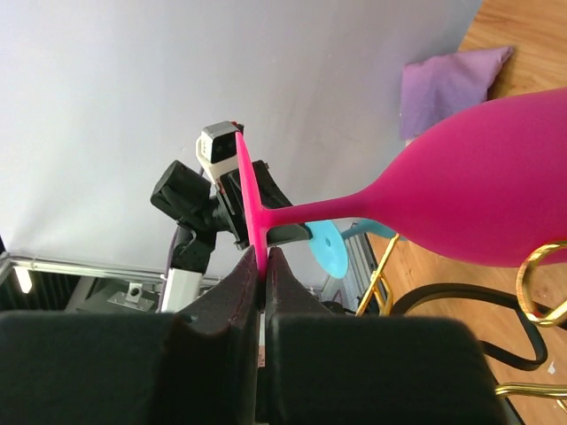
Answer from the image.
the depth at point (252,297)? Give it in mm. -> About 90 millimetres from the camera.
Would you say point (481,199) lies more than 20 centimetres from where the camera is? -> No.
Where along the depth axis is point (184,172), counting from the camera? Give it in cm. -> I'd estimate 46.0 centimetres.
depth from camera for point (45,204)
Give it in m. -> 0.861 metres.
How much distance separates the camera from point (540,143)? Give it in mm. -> It's roughly 125 millimetres from the lens.
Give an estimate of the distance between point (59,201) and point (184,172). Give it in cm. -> Best guess: 58.3 centimetres.
